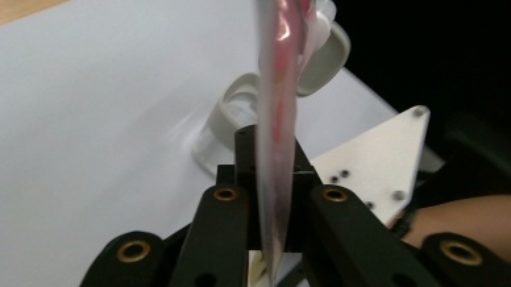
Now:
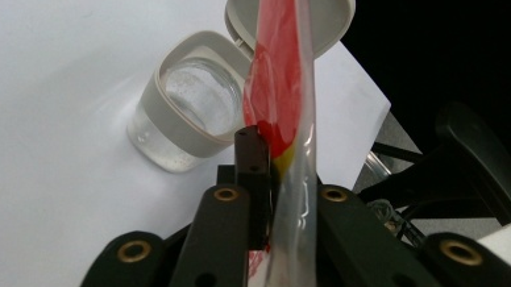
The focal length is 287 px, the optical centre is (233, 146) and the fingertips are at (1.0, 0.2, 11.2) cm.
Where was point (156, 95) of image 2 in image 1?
[221, 116]
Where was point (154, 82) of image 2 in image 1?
[220, 107]
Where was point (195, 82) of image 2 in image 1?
[239, 112]
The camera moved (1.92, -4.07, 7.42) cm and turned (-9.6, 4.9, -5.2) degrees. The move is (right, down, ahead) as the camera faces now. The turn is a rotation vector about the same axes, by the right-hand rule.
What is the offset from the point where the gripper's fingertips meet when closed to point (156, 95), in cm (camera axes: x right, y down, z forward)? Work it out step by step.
In image 1: (221, 116)
Lens distortion: small
With the camera's turn undone = (221, 116) rotated by (9.6, -4.9, 5.2) degrees = (201, 64)
Shift in x = 201 - 156 = 45 px
Pixels from centre = 201 - 233 = -32 px
Depth = (focal length × move right - pixels from centre × move ahead) / shift = (287 × 1.92 - (-32) × 7.42) / 45 = (551.04 - (-237.44)) / 45 = 788.48 / 45 = 17.5 cm
Right of the camera = (x - centre x) × depth / focal length = (156 - 233) × 17.5 / 287 = -4.7 cm
Down from the camera = (y - centre y) × depth / focal length = (95 - 146) × 17.5 / 287 = -3.1 cm
Offset = (right, down, depth) - fingertips = (-4.7, -3.1, 17.5) - (1.0, 0.2, 11.2) = (-5.7, -3.3, 6.3) cm
Between the fingers? no
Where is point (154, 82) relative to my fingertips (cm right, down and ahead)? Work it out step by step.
In image 1: (220, 107)
Lens distortion: small
With the camera's turn undone = (220, 107) rotated by (9.6, -4.9, 5.2) degrees = (200, 54)
Shift in x = 200 - 154 = 46 px
Pixels from centre = 200 - 233 = -33 px
Depth = (focal length × move right - pixels from centre × move ahead) / shift = (287 × 1.92 - (-33) × 7.42) / 46 = (551.04 - (-244.86)) / 46 = 795.9 / 46 = 17.3 cm
Right of the camera = (x - centre x) × depth / focal length = (154 - 233) × 17.3 / 287 = -4.8 cm
Down from the camera = (y - centre y) × depth / focal length = (82 - 146) × 17.3 / 287 = -3.9 cm
Offset = (right, down, depth) - fingertips = (-4.8, -3.9, 17.3) - (1.0, 0.2, 11.2) = (-5.8, -4.1, 6.1) cm
Between the fingers? no
